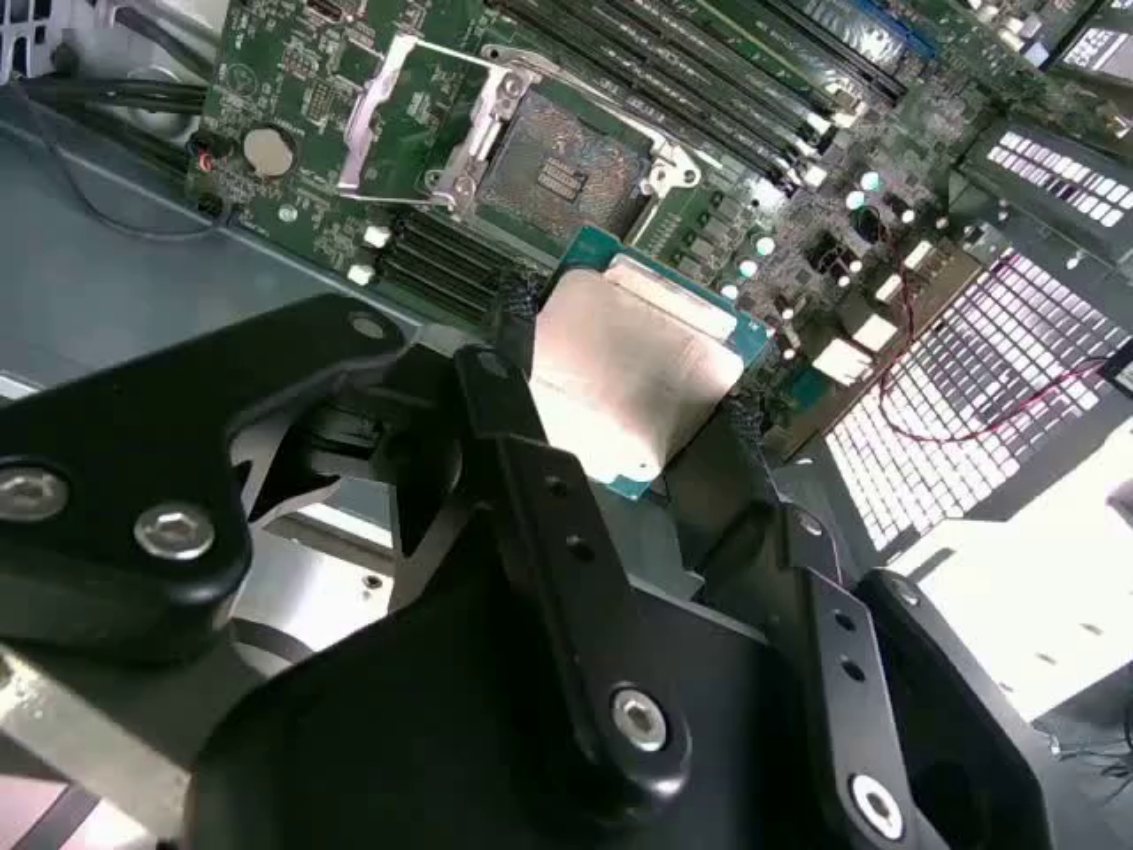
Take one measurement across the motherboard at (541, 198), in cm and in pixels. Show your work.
Actual size ≈ 32.6 cm
Opposite edges: (202, 198), (948, 198)
Size in the image = 948 - 202 = 746 px
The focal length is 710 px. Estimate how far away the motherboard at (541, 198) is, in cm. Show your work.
Distance from the camera = focal length · actual size / size in the image = 710 · 32.6 / 746 = 31.0 cm
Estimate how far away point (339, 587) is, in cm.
40.5
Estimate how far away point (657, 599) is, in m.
0.087
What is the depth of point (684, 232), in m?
0.314
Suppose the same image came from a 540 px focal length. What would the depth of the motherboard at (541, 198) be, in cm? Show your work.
Distance from the camera = focal length · actual size / size in the image = 540 · 32.6 / 746 = 23.6 cm
